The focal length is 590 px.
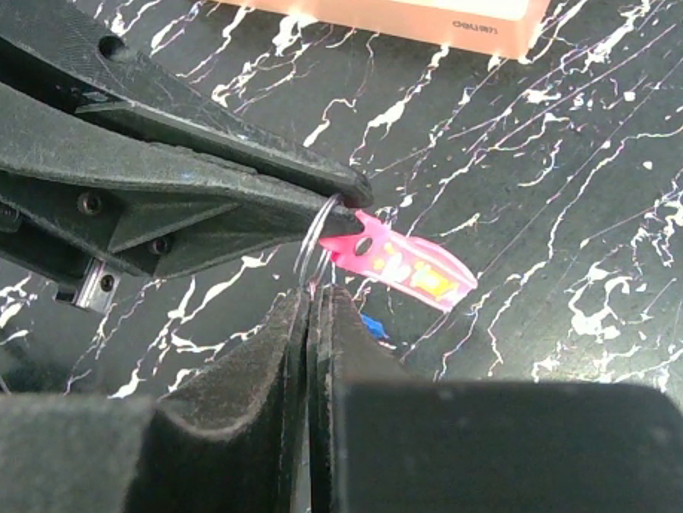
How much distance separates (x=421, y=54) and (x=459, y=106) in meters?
0.06

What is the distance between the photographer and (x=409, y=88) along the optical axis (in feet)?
1.35

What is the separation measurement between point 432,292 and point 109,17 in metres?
0.50

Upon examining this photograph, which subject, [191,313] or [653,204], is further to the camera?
[191,313]

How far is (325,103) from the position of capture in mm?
433

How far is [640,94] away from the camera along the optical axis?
1.171 feet

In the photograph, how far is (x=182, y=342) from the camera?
1.344 feet

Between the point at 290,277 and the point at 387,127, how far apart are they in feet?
0.41

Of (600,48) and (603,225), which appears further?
(600,48)

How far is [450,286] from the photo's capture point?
18.3 centimetres

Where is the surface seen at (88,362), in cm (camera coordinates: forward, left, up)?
(43.1, 18.5, -7.7)

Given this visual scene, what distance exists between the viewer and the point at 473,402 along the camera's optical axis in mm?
34

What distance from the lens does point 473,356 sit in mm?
342

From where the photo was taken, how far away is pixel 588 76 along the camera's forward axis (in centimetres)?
37.1

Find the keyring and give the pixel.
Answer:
(393, 260)

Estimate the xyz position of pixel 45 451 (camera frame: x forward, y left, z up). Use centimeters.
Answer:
(3.2, 1.6, -1.1)

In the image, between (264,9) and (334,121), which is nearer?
(334,121)

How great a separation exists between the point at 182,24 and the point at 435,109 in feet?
0.84
